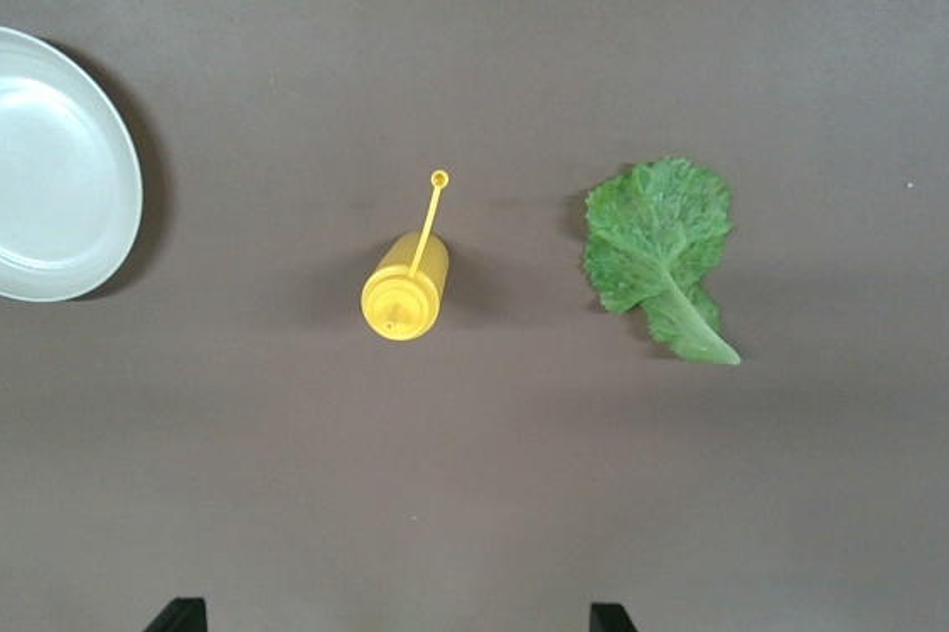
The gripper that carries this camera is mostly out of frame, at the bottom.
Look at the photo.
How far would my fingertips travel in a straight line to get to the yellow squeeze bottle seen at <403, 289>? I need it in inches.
Approx. 9.7 in.

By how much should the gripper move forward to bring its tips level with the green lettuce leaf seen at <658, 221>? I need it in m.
Approx. 0.344 m.

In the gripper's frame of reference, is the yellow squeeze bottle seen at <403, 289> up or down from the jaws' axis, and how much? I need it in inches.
3.4 in up.

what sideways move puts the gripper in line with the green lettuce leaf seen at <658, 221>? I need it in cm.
17.3 cm to the right.

